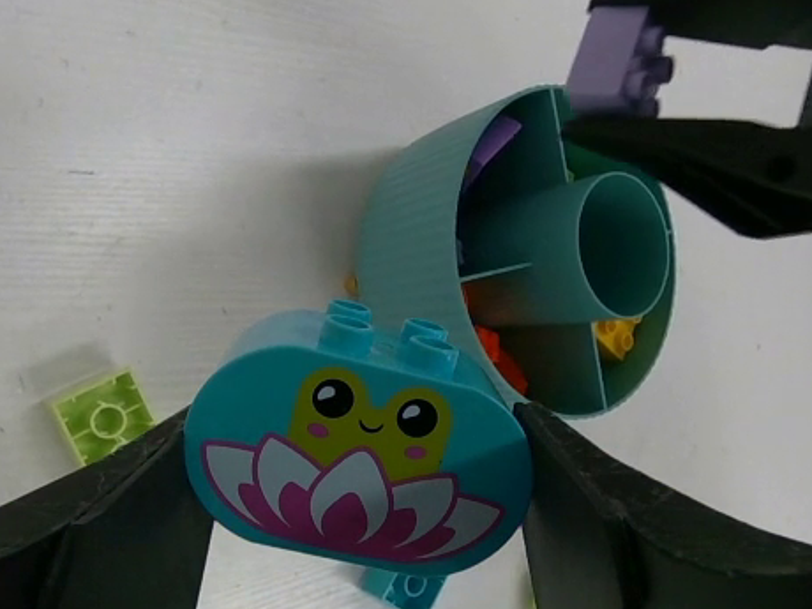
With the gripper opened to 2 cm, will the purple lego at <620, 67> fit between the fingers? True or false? False
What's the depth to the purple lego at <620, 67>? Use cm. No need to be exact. 22 cm
